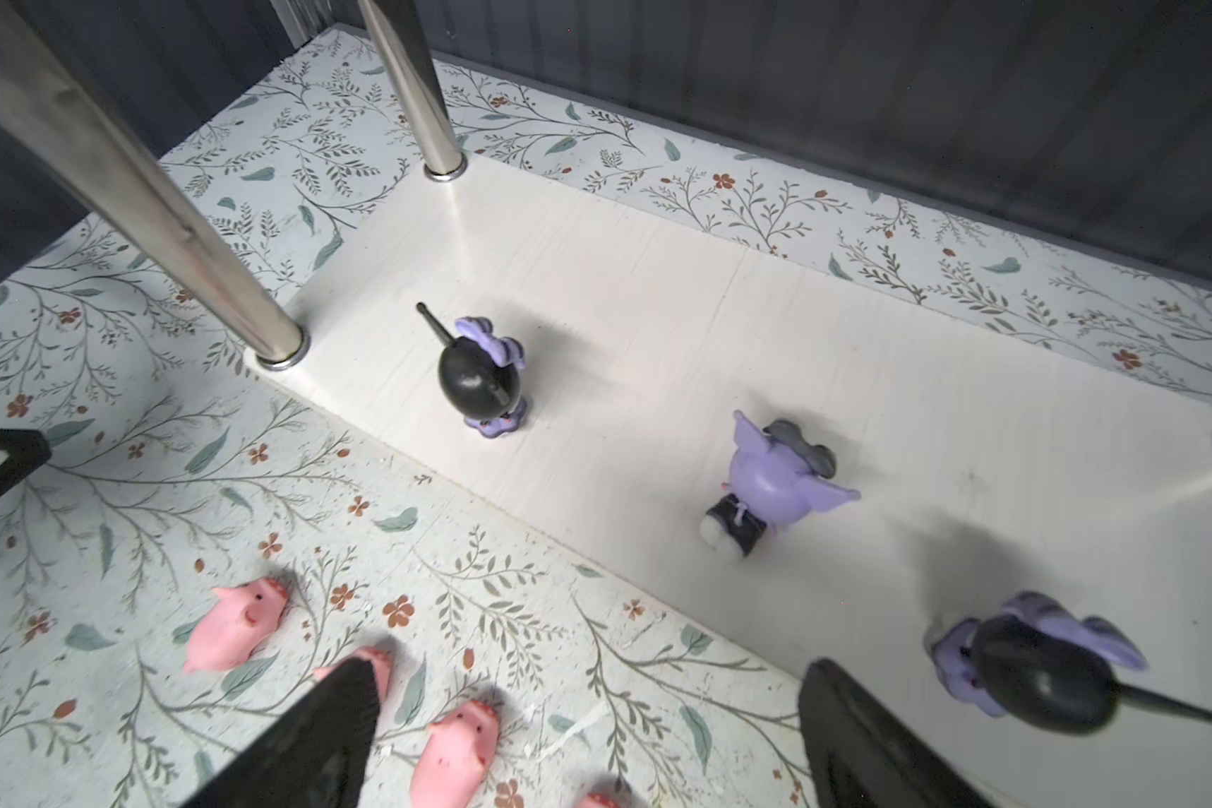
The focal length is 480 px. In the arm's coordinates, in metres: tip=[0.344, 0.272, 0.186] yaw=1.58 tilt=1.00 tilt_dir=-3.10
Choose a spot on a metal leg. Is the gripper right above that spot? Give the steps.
Metal leg: pixel (27, 83)
Where the gripper would land: (601, 699)
Gap right in the picture: about -0.173 m
Gap up in the picture: about 0.155 m
Picture right, in the arm's axes = (cos(yaw), sin(yaw)) = (cos(1.58), sin(1.58)) = (-0.009, 1.000)
Picture up, in the arm's axes = (-sin(yaw), cos(yaw)) = (-1.000, -0.009)
Move = gap right * picture right + gap up * picture up = -0.173 * (-0.009, 1.000) + 0.155 * (-1.000, -0.009) = (-0.153, -0.174) m
Goal = tip + move = (0.344, 0.272) + (-0.153, -0.174) = (0.191, 0.098) m
Length of the move = sqrt((-0.153)^2 + (-0.174)^2) = 0.232 m
Lined up (within 0.02 m)? 0.232 >= 0.02, so no
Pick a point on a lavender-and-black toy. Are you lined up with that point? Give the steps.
Lavender-and-black toy: pixel (479, 360)
Where the gripper would land: (601, 699)
Gap right in the picture: about -0.046 m
Gap up in the picture: about 0.113 m
Picture right, in the arm's axes = (cos(yaw), sin(yaw)) = (cos(1.58), sin(1.58)) = (-0.009, 1.000)
Picture up, in the arm's axes = (-sin(yaw), cos(yaw)) = (-1.000, -0.009)
Move = gap right * picture right + gap up * picture up = -0.046 * (-0.009, 1.000) + 0.113 * (-1.000, -0.009) = (-0.113, -0.047) m
Goal = tip + move = (0.344, 0.272) + (-0.113, -0.047) = (0.231, 0.225) m
Length of the move = sqrt((-0.113)^2 + (-0.047)^2) = 0.122 m
Lined up (within 0.02 m)? 0.122 >= 0.02, so no
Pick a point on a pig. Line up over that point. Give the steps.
Pig: pixel (239, 622)
Where the gripper would land: (601, 699)
Gap right in the picture: about -0.185 m
Gap up in the picture: about 0.034 m
Picture right, in the arm's axes = (cos(yaw), sin(yaw)) = (cos(1.58), sin(1.58)) = (-0.009, 1.000)
Picture up, in the arm's axes = (-sin(yaw), cos(yaw)) = (-1.000, -0.009)
Move = gap right * picture right + gap up * picture up = -0.185 * (-0.009, 1.000) + 0.034 * (-1.000, -0.009) = (-0.032, -0.185) m
Goal = tip + move = (0.344, 0.272) + (-0.032, -0.185) = (0.312, 0.087) m
Length of the move = sqrt((-0.032)^2 + (-0.185)^2) = 0.188 m
Lined up before the move (within 0.02 m)? 0.188 >= 0.02, so no
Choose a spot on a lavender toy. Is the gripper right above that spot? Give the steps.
Lavender toy: pixel (780, 489)
Where the gripper would land: (601, 699)
Gap right in the picture: about 0.074 m
Gap up in the picture: about 0.066 m
Picture right, in the arm's axes = (cos(yaw), sin(yaw)) = (cos(1.58), sin(1.58)) = (-0.009, 1.000)
Picture up, in the arm's axes = (-sin(yaw), cos(yaw)) = (-1.000, -0.009)
Move = gap right * picture right + gap up * picture up = 0.074 * (-0.009, 1.000) + 0.066 * (-1.000, -0.009) = (-0.067, 0.073) m
Goal = tip + move = (0.344, 0.272) + (-0.067, 0.073) = (0.277, 0.345) m
Length of the move = sqrt((-0.067)^2 + 0.073^2) = 0.099 m
Lined up (within 0.02 m)? 0.099 >= 0.02, so no
